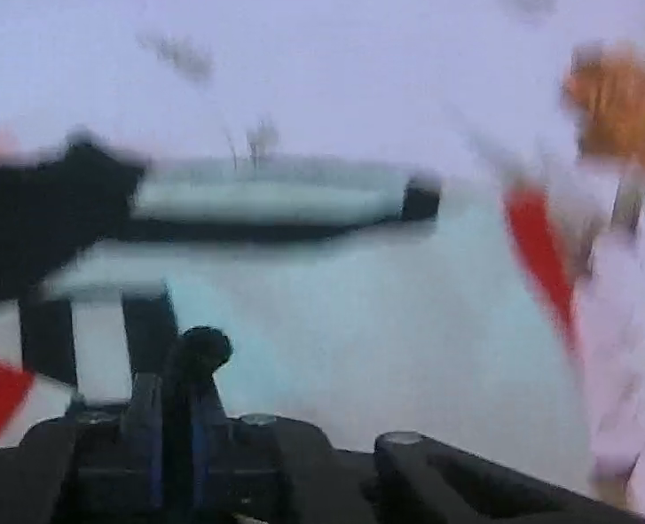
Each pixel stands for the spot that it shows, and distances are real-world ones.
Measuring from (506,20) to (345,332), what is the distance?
0.823ft

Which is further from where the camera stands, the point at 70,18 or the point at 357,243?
the point at 70,18

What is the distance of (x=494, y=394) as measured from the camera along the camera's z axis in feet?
0.666

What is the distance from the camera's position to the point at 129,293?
23.0cm

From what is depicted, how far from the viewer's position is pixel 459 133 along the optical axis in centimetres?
30.0

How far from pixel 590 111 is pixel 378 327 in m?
0.179

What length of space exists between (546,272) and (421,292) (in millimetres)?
46

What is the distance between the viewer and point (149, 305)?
226 millimetres

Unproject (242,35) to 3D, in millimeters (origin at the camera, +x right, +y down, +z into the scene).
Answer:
(-42, -129, 361)

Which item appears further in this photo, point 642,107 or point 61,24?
point 61,24

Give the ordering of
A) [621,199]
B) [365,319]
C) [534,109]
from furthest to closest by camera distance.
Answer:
1. [534,109]
2. [621,199]
3. [365,319]

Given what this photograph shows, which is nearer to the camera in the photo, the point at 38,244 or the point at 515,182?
the point at 38,244

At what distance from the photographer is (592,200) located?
0.885ft

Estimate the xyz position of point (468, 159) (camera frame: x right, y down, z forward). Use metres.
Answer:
(0.066, -0.045, 0.288)

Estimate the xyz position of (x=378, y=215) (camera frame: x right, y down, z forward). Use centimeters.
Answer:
(2.2, -1.8, 25.7)

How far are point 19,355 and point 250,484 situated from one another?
0.149m

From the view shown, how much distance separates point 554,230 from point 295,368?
10.9cm

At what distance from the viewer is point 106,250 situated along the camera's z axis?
246 mm

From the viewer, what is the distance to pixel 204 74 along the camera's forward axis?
0.334 meters

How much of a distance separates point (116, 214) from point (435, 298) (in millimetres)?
131

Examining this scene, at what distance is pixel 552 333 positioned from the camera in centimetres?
21.5

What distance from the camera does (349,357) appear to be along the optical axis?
0.213 meters

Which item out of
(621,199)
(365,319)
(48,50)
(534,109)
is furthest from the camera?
(48,50)
